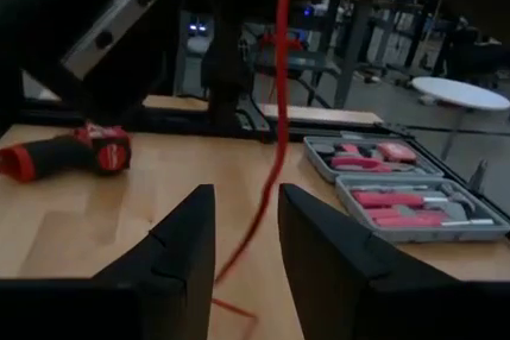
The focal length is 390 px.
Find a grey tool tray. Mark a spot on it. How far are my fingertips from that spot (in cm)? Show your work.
Where the fingertips would meet: at (247, 199), depth ≈ 10.9 cm
Grey tool tray: at (459, 233), depth ≈ 48.8 cm
Forward = object depth - fingertip depth = 48.8 - 10.9 = 37.9 cm
Right of the fingertips ≈ 30.7 cm
Down from the fingertips ≈ 10.9 cm
Straight-line distance = √(forward² + right² + down²) = √(37.9² + 30.7² + 10.9²) = 50.0 cm
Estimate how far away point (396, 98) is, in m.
3.564
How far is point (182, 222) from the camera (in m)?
0.077
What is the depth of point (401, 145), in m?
0.692
